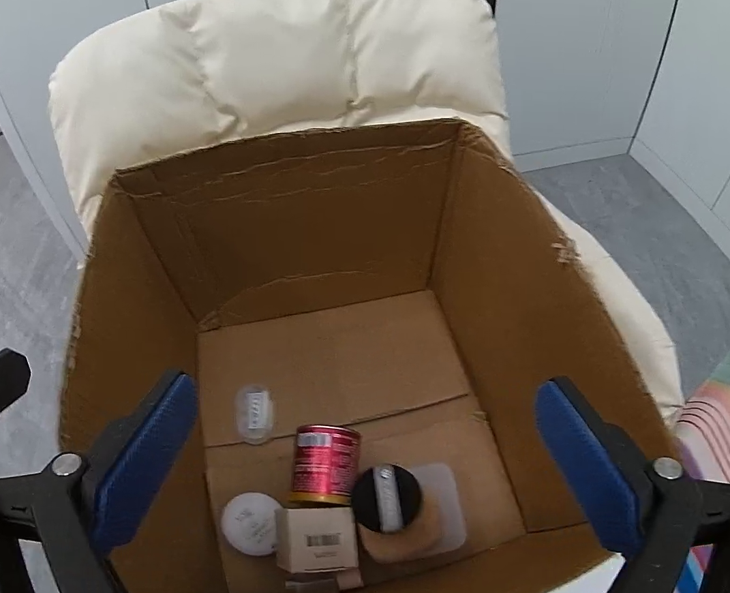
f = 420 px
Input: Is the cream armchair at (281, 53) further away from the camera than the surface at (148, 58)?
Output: yes
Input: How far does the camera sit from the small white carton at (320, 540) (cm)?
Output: 27.0cm
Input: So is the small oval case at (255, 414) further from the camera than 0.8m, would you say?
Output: no
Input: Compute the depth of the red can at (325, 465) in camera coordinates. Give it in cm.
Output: 30.3cm
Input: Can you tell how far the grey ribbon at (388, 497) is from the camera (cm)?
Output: 28.1cm
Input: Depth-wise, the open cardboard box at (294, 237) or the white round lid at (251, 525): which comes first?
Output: the white round lid
